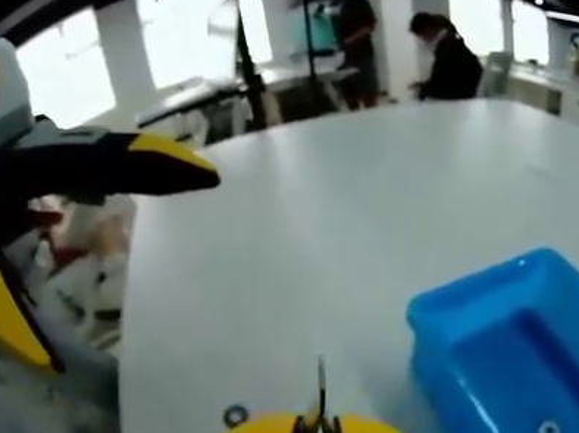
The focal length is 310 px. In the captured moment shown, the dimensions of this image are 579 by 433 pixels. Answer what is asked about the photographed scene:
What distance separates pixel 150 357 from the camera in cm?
20.3

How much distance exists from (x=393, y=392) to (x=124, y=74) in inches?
159.03

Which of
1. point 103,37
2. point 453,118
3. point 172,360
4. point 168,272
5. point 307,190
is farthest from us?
point 103,37

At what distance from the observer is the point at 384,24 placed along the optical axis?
128.49 inches

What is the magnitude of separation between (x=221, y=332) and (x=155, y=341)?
58 mm

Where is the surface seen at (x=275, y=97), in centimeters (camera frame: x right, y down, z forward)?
(-13.3, -104.0, 257.2)

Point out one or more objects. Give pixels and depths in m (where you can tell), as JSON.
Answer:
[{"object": "blue container", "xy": [544, 386], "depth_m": 0.120}, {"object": "tweezers", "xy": [322, 389]}]

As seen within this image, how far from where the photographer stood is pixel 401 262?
24.8cm

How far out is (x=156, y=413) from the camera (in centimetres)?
16.1

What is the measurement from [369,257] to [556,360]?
17.6 centimetres

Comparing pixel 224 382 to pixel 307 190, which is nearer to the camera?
pixel 224 382

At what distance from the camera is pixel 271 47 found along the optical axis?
11.599ft

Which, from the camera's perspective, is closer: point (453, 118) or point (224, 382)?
point (224, 382)

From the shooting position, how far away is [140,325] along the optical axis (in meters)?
0.234

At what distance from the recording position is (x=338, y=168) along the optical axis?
439 mm

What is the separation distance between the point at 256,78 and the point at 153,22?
3272mm

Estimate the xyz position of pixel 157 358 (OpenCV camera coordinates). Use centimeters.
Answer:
(-10.1, 10.3, 20.1)

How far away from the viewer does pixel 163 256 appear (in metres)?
0.319
